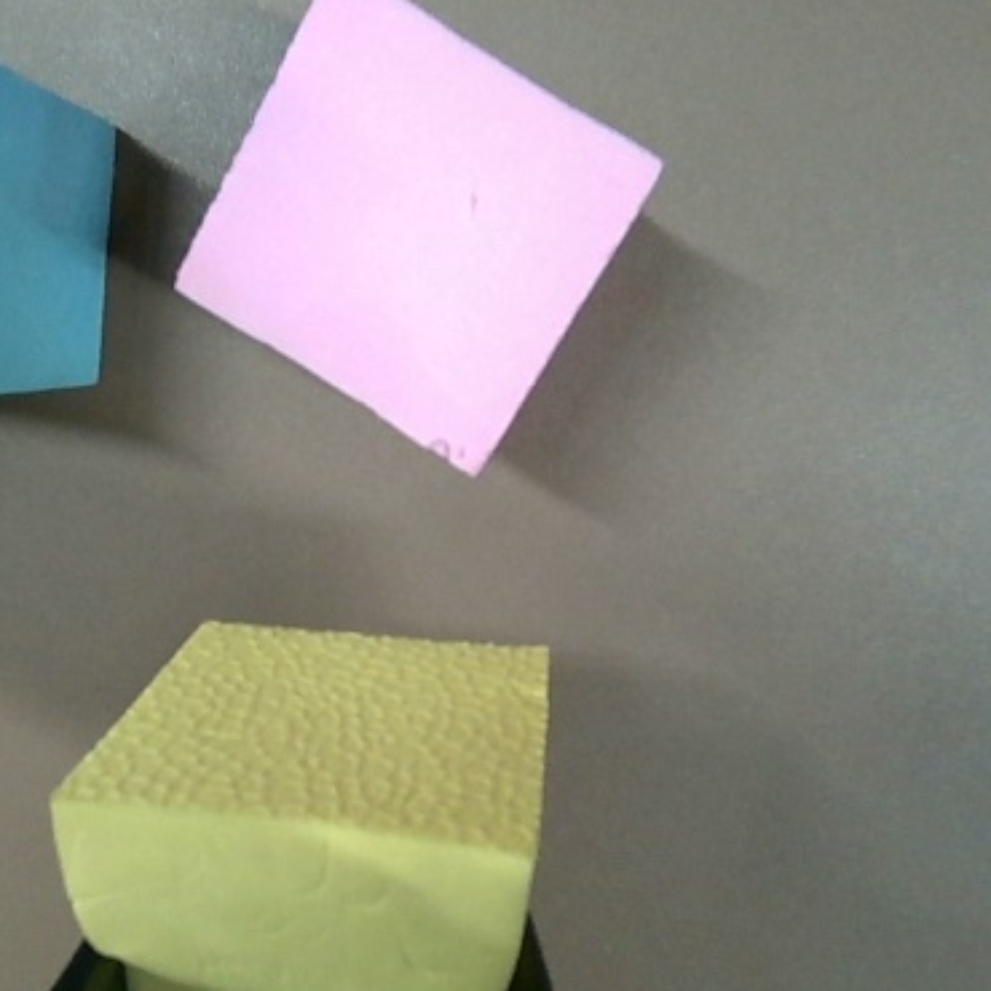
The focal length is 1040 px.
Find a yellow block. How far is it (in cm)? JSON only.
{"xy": [298, 836], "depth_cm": 12.3}
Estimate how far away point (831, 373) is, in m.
0.226
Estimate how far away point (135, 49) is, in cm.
23.1
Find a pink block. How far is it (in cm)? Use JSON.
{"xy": [416, 220], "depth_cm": 17.4}
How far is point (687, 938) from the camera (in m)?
0.264
